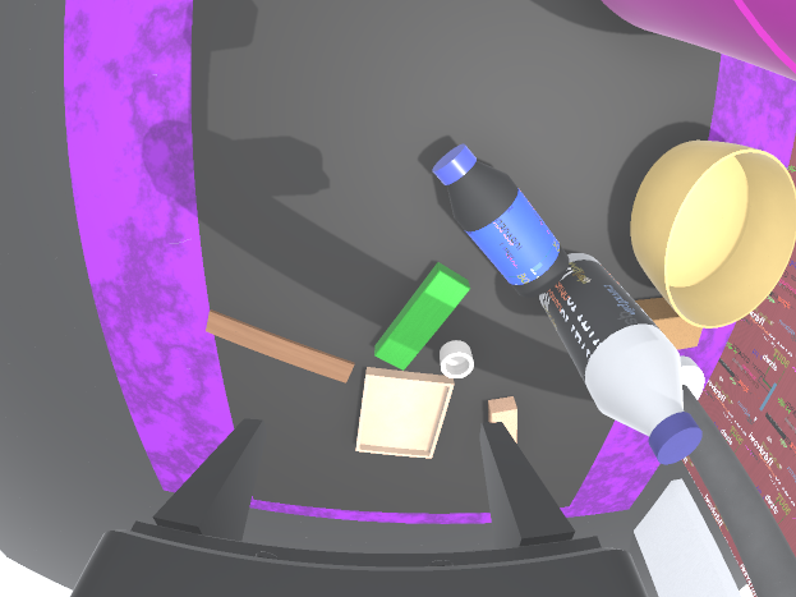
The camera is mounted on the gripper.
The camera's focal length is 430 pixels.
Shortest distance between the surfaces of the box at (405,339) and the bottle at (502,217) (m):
0.029 metres
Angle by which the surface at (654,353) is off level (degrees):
63 degrees
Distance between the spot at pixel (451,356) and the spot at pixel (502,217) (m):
0.144 metres
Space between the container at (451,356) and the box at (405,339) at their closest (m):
0.022 metres
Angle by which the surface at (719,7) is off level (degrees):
81 degrees
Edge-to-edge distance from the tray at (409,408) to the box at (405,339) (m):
0.014 metres
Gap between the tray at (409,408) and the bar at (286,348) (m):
0.012 metres
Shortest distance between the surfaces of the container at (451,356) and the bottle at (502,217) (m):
0.075 metres
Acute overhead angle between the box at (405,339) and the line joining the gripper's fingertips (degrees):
57 degrees
